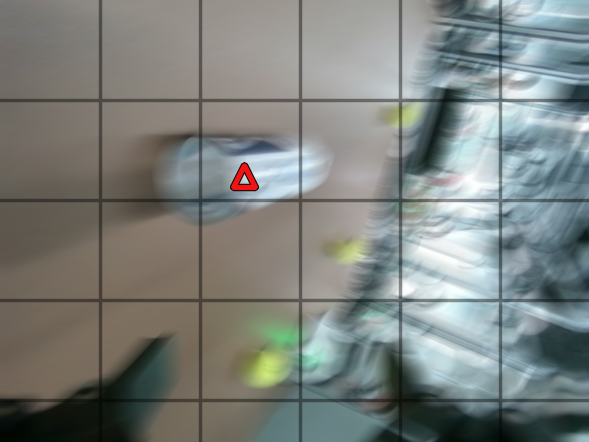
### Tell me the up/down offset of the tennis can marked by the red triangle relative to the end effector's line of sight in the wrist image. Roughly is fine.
9cm up in the tool frame.

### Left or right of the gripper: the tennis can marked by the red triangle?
It's left for the tennis can marked by the red triangle.

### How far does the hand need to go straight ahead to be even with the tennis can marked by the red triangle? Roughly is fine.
Approx. 15cm.

